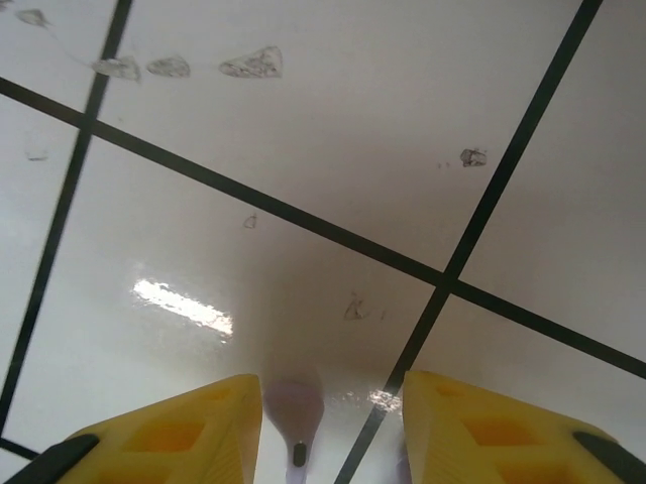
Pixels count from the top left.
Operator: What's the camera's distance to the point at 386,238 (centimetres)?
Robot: About 10.0 centimetres from the camera.
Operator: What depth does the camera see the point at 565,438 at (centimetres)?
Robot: I'd estimate 6.1 centimetres.
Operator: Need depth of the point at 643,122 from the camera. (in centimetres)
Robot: I'd estimate 9.1 centimetres.
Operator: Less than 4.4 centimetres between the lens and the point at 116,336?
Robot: no
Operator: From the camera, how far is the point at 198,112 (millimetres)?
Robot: About 98 millimetres from the camera.
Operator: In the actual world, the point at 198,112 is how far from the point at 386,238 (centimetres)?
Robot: About 5.6 centimetres.
